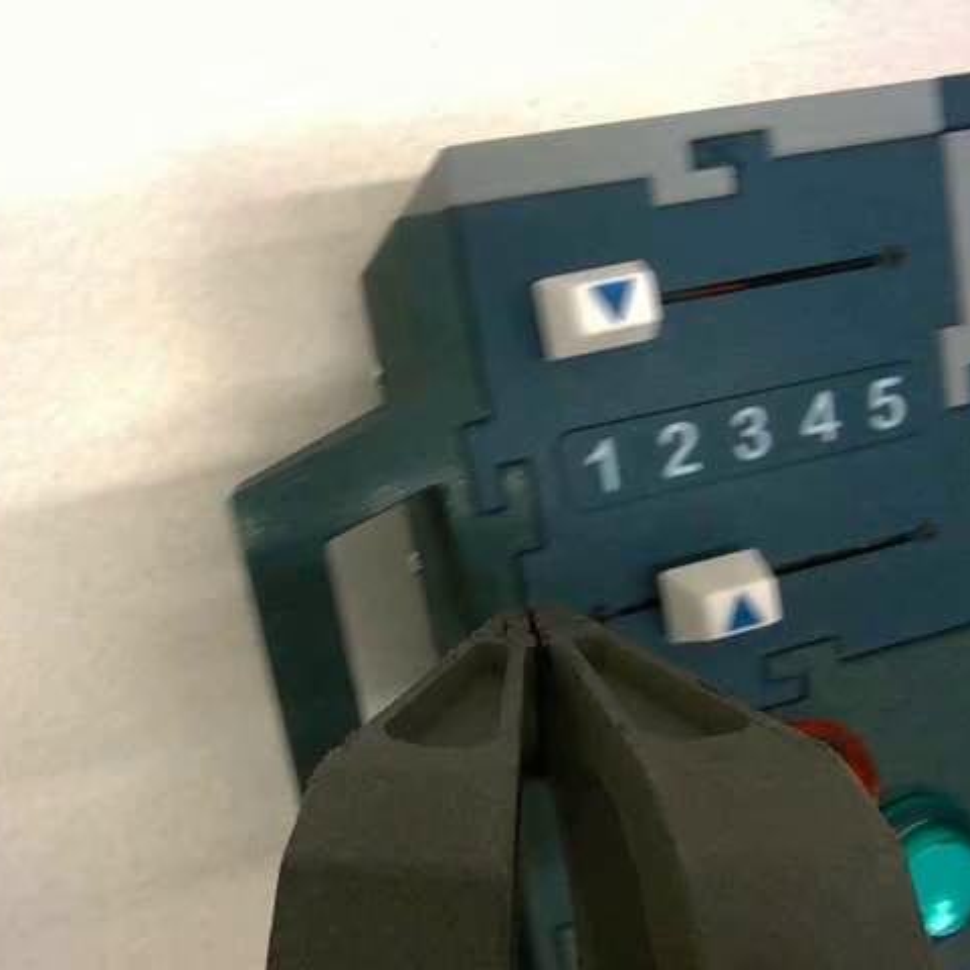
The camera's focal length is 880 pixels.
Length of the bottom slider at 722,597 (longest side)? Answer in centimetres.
About 2.1 centimeters.
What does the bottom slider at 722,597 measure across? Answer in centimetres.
About 1.5 centimeters.
